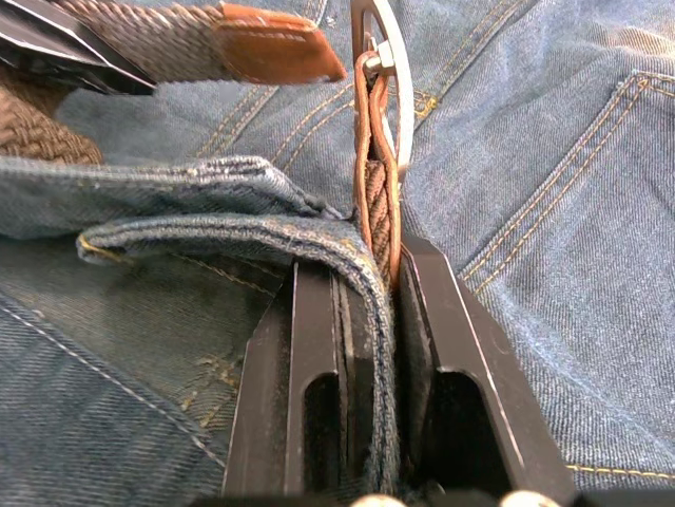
Can you tell how far the point at (480, 146) is from the camera in centimetres? Return JSON.
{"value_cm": 14.7}
The point at (430, 136) is it farther from camera than the buckle at (382, 52)? Return JSON.
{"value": true}
Camera-wise, the point at (80, 240) or the point at (158, 149), which is closer? Return JSON.
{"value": "point at (80, 240)"}
Tell me how much more distant the point at (27, 85) is than the point at (611, 432). (in centimetres) Return JSON.
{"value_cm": 5.0}
how about the point at (464, 35), is it farther than 40 cm from the camera
Return JSON.
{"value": false}
Distance between the buckle at (382, 52) and the point at (27, 85) please
(in centimetres) Return JSON.
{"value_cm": 12.3}
